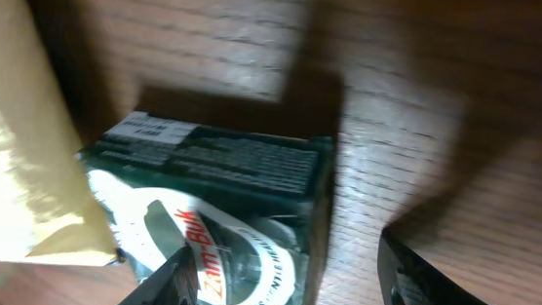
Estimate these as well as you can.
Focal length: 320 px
How distant is point (x=129, y=184) from point (x=43, y=70), in inches? -> 1.6 inches.
What is the distance between point (x=280, y=271) and point (x=226, y=218), measured point to point, in inches? -> 0.7 inches.
Distance from camera to point (x=43, y=70): does it exceed 2 inches? -> Yes.
Please estimate how far point (x=294, y=157) lies from point (x=206, y=191). Use inches. -> 0.9 inches.
How far back from the lens is point (x=204, y=97), in inches? -> 3.4 inches.
What's the depth of point (x=129, y=184) in this frame, in inches? -> 3.1 inches.
